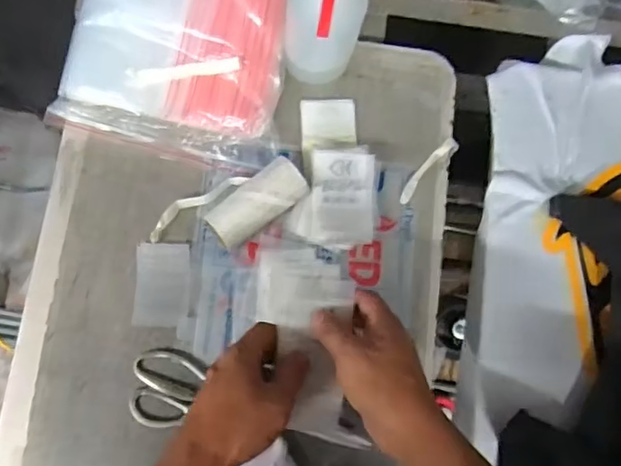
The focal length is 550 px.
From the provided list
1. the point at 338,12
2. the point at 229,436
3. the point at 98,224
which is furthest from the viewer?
the point at 98,224

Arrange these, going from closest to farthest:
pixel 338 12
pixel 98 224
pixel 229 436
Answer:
pixel 229 436 < pixel 338 12 < pixel 98 224

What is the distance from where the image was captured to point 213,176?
1.849 ft

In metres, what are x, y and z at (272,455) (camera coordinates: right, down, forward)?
(-0.036, 0.208, 0.512)

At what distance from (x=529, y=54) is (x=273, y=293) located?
1.388 ft

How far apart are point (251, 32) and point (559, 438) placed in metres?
0.488

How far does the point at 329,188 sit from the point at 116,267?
0.754 feet

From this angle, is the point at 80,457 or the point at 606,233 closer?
the point at 80,457

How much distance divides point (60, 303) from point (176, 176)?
6.80 inches

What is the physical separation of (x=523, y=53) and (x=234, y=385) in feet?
1.724

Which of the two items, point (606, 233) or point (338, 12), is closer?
point (338, 12)

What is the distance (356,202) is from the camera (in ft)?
1.829

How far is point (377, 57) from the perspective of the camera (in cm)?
60.4

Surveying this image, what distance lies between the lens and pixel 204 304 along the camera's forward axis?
540 millimetres

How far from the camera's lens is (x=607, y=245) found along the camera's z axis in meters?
0.570

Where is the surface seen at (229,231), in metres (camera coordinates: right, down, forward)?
(-0.077, -0.001, 0.519)

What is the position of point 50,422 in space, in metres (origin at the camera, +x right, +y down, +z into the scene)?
(-0.249, 0.181, 0.510)

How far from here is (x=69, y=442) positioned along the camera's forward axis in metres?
0.508

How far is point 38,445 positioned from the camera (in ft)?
1.652

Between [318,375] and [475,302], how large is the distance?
211mm

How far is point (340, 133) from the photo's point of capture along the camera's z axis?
58.0 centimetres

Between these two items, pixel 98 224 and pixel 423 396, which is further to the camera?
pixel 98 224

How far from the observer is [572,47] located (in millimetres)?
651
